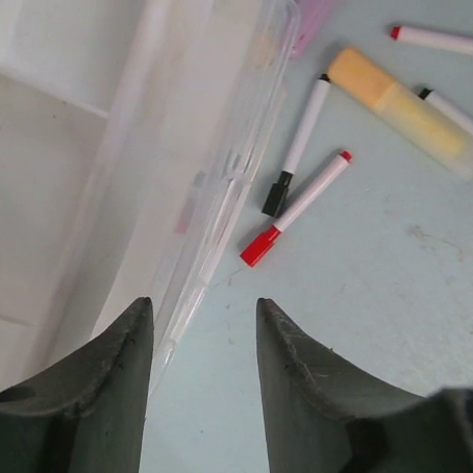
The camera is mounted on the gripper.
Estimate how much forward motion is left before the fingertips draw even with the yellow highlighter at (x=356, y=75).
About 19.4 centimetres

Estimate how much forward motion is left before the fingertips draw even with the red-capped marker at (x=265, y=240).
About 13.1 centimetres

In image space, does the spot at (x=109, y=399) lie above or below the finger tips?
Below

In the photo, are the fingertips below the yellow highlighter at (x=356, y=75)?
Yep

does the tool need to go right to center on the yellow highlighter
Yep

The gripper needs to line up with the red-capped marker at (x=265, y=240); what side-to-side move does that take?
3.9 centimetres right

